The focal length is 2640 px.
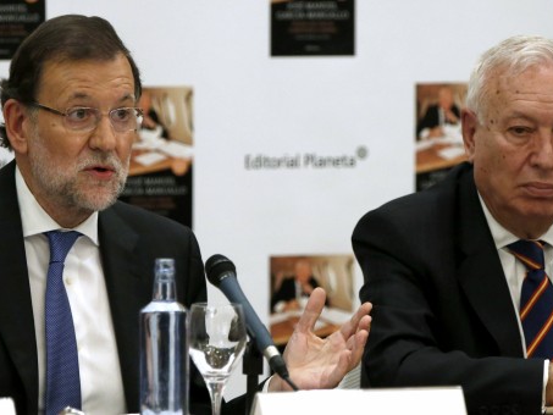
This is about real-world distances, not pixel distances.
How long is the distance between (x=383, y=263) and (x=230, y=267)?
1943 millimetres

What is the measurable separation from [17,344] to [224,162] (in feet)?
9.24

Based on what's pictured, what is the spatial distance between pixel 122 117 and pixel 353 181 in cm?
247

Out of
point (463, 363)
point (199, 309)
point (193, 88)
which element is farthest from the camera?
point (193, 88)

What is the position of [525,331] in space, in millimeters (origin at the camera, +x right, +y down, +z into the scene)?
(732, 364, 7774)

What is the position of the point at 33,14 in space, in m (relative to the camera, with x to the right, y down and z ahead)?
(-0.89, -0.71, 9.72)

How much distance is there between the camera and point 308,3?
9.96 m

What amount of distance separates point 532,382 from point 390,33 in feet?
10.7

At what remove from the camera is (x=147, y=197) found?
994 cm

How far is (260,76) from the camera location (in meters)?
9.88

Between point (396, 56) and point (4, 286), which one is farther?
point (396, 56)

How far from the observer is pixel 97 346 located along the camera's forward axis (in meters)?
7.37

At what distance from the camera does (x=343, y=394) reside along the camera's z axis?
535 cm

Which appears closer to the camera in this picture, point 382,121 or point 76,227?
point 76,227

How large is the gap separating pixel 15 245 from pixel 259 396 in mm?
2202

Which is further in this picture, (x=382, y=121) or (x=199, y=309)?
(x=382, y=121)

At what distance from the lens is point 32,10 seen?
972cm

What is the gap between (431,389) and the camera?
5445 mm

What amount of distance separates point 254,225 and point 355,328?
3.30 m

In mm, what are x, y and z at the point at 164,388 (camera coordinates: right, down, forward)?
(-236, 381, 5548)

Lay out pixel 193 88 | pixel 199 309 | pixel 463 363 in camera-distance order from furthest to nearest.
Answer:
pixel 193 88, pixel 463 363, pixel 199 309

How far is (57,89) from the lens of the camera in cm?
754

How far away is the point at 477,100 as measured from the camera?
8.02 meters
